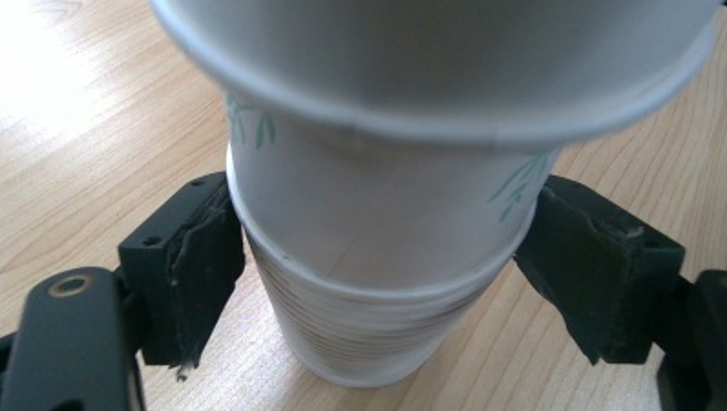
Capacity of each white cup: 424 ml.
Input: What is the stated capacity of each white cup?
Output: The stated capacity of each white cup is 424 ml.
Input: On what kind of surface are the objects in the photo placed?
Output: A light wood-grain surface.
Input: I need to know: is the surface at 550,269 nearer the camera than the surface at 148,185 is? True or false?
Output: True
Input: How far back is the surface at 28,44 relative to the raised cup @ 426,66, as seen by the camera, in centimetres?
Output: 21.8
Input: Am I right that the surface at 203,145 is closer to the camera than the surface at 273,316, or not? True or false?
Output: False
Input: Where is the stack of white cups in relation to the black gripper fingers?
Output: The stack of white cups is between the two black gripper fingers.
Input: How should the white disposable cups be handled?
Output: They should be held with gentle pressure so that their thin sides are not crushed.
